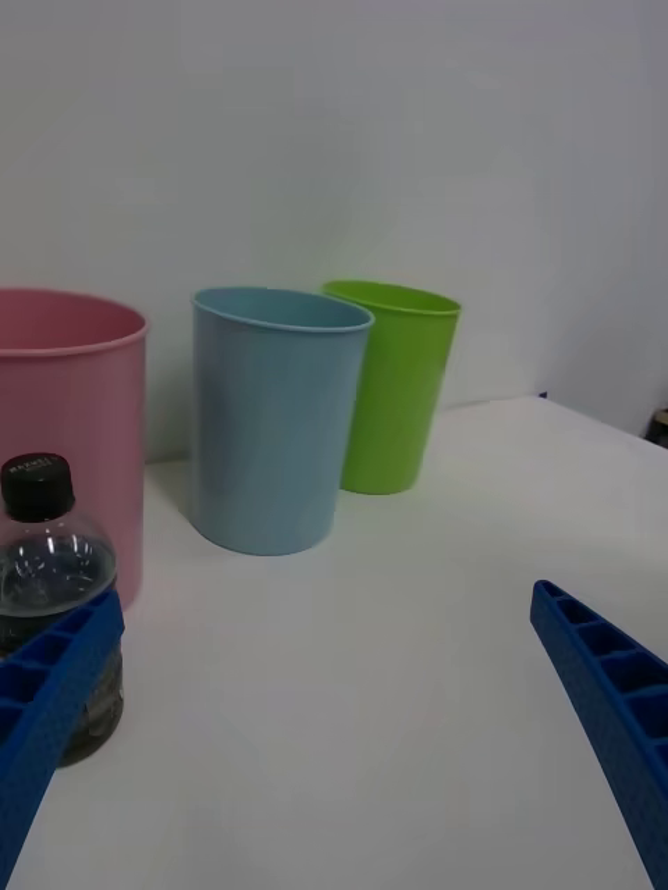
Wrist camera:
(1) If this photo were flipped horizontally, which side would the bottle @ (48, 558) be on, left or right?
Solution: right
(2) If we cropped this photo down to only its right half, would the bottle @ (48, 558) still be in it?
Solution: no
